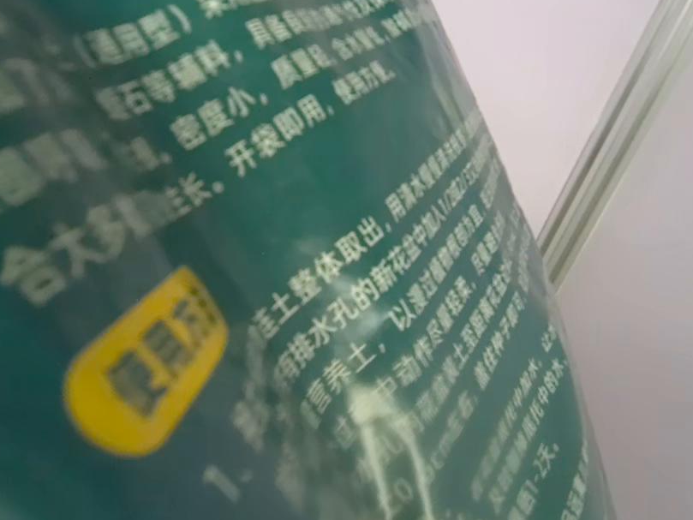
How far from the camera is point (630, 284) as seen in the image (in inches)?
21.84

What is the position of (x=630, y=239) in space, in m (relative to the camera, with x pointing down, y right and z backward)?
(-0.017, 0.268, -0.546)

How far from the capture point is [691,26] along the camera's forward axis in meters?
0.477

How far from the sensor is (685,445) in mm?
566

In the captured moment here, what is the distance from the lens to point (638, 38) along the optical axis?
48.5 cm

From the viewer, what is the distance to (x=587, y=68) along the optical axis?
0.501m

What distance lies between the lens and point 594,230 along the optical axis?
55.6 cm

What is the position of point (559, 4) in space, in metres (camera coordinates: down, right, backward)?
(-0.194, 0.175, -0.482)

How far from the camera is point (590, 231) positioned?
0.558m

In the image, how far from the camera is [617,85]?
504 millimetres

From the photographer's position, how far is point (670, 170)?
0.517m
